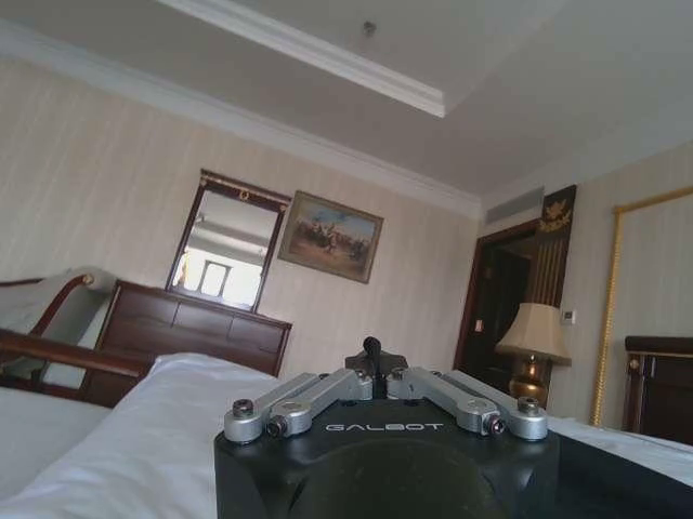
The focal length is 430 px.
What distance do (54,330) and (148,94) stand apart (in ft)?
6.437

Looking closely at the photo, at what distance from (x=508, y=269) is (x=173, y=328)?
2.847 m

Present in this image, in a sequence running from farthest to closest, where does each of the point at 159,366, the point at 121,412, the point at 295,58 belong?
the point at 295,58
the point at 159,366
the point at 121,412

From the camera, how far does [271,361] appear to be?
2907mm

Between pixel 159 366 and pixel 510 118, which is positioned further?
pixel 510 118

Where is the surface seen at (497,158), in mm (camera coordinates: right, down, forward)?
(1177, -851, 3379)

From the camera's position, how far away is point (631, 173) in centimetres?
255.8

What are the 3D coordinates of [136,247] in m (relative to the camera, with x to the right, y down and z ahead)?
(-1.589, -0.139, 3.190)

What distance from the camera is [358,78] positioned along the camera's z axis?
110.95 inches

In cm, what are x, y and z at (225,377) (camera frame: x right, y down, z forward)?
(-32.0, 29.2, 110.8)

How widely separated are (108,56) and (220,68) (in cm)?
92.6

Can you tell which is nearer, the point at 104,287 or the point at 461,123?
the point at 104,287

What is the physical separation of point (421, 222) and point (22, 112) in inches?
127.60

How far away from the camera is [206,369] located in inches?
45.48

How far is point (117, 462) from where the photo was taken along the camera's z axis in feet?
1.178

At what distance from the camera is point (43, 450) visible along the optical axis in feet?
2.617

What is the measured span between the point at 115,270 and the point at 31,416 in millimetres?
2383

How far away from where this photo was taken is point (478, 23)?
2281mm

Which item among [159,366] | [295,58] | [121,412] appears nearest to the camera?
[121,412]

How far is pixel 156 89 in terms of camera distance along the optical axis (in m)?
3.376

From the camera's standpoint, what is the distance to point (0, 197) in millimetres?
2981

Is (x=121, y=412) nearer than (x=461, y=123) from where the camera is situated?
Yes

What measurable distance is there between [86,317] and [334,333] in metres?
1.785
